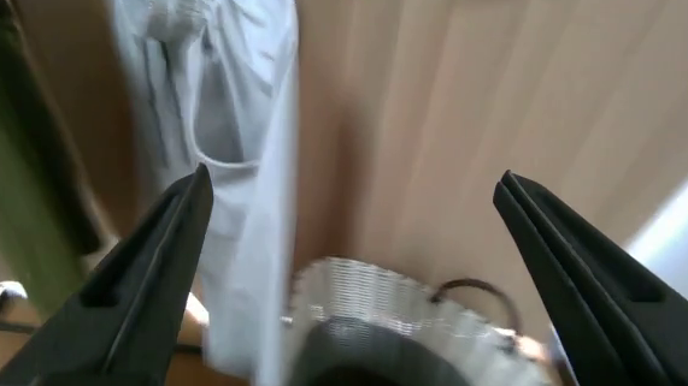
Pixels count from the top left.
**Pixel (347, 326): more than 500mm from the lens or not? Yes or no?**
Yes

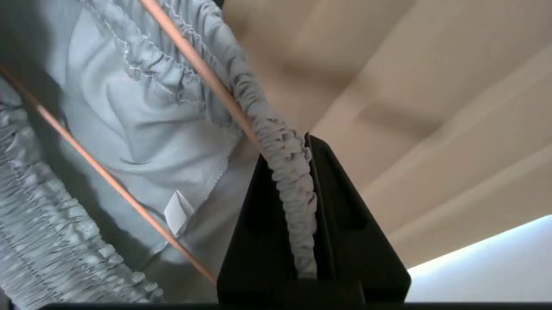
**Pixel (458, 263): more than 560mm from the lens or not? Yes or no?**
Yes

